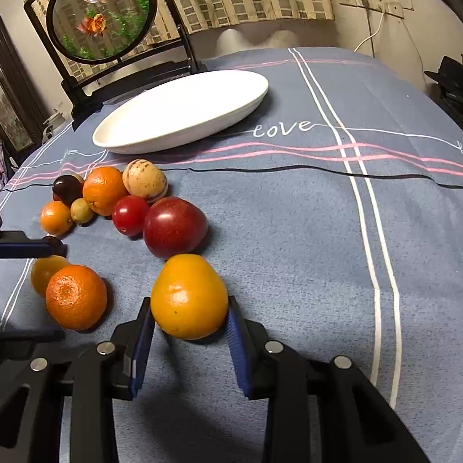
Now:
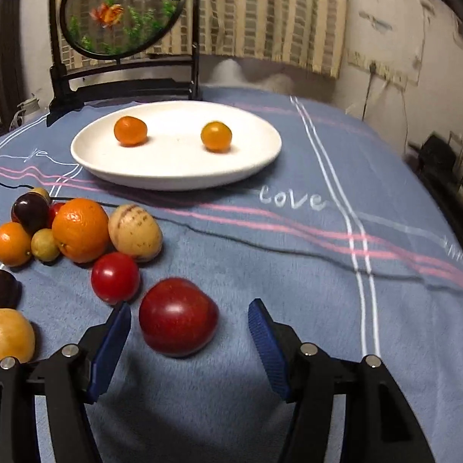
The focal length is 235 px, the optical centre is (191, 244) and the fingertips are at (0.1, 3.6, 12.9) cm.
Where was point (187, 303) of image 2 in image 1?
[175, 211]
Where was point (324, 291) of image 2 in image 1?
[314, 195]
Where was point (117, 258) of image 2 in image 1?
[130, 199]
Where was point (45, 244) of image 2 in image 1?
[80, 208]
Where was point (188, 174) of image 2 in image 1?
[185, 127]
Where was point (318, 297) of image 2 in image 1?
[308, 201]
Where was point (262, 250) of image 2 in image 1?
[252, 172]
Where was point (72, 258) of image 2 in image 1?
[102, 212]
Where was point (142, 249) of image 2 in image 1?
[148, 189]
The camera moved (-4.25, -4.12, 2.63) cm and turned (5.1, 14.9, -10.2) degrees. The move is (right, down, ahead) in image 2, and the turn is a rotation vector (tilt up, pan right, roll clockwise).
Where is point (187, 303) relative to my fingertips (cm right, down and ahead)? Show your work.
Match in image 1: (175, 211)
Lens distortion: small
With the camera's turn undone = (175, 211) rotated by (-5.1, -14.9, 10.2) degrees = (116, 223)
Parallax in y = 223 - 303 = -80 px
Pixels from centre = 223 - 244 = -21 px
Depth = (focal length * move down - pixels from centre * move ahead) / parallax = (235 * (-4.12) - (-21) * 2.63) / (-80) = (-968.2 - (-55.23)) / (-80) = -912.97 / (-80) = 11.4 cm
Right of the camera = (x - centre x) * depth / focal length = (187 - 191) * 11.4 / 235 = -0.2 cm
Down from the camera = (y - centre y) * depth / focal length = (303 - 244) * 11.4 / 235 = 2.9 cm
From the fingertips = (right, down, depth) - fingertips = (-0.2, 2.9, 11.4) - (0.1, 3.6, 12.9) = (-0.3, -0.7, -1.5) cm
Between the fingers? maybe
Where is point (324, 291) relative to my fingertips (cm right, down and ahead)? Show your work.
Match in image 1: (314, 195)
Lens distortion: significant, but it mostly cancels in the depth
With the camera's turn undone = (314, 195) rotated by (-5.1, -14.9, 10.2) degrees = (248, 235)
Parallax in x = 248 - 324 = -76 px
Pixels from centre = 248 - 191 = 57 px
Depth = (focal length * move right - pixels from centre * move ahead) / parallax = (235 * (-4.25) - 57 * 2.63) / (-76) = (-998.75 - 149.91) / (-76) = -1148.66 / (-76) = 15.1 cm
Right of the camera: about 9.8 cm
Down from the camera: about 3.5 cm
From the fingertips = (right, down, depth) - fingertips = (9.8, 3.5, 15.1) - (0.1, 3.6, 12.9) = (9.7, -0.1, 2.2) cm
Between the fingers? no
